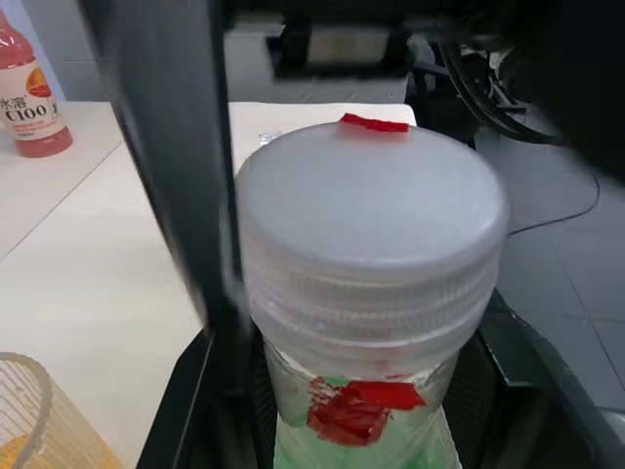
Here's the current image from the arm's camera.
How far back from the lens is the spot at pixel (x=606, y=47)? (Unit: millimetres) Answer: 63
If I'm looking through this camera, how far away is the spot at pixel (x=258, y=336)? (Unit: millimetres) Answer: 64
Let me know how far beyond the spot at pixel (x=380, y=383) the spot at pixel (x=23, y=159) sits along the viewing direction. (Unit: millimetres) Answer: 413
